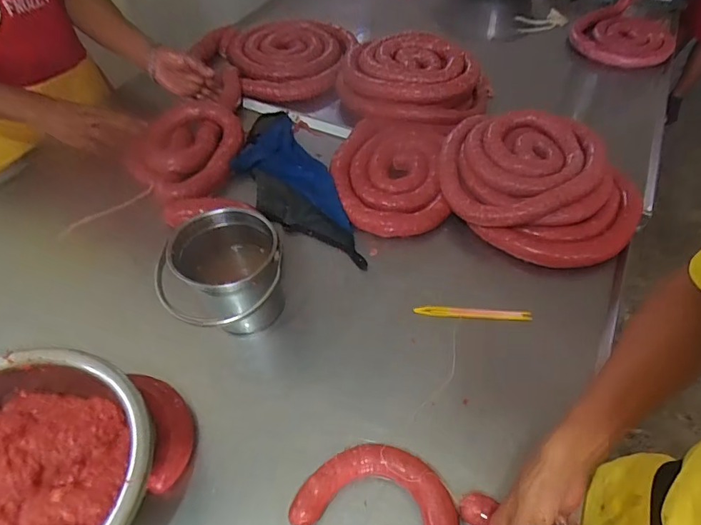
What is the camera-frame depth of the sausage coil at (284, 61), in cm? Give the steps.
Edges: (194, 56), (354, 36)
Physical size across the view: about 37.6 cm
Apparent size = sqrt((354 - 194)^2 + (56 - 36)^2) = 161 px
Focal length: about 450 px
Distance from the camera = focal length * physical size / apparent size = 450 * 37.6 / 161 = 105.1 cm
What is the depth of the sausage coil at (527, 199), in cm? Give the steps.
Edges: (441, 192), (639, 192)
Physical size across the view: about 35.6 cm
Apparent size = 639 - 441 = 198 px
Distance from the camera = focal length * physical size / apparent size = 450 * 35.6 / 198 = 80.9 cm
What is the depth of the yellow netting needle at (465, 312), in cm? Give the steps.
Edges: (412, 310), (533, 317)
Physical size across the view: about 18.8 cm
Apparent size = sqrt((533 - 412)^2 + (317 - 310)^2) = 121 px
Distance from the camera = focal length * physical size / apparent size = 450 * 18.8 / 121 = 69.9 cm
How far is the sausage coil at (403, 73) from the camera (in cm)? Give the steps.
Edges: (337, 74), (489, 90)
Physical size across the view: about 32.7 cm
Apparent size = sqrt((489 - 337)^2 + (90 - 74)^2) = 153 px
Distance from the camera = focal length * physical size / apparent size = 450 * 32.7 / 153 = 96.2 cm
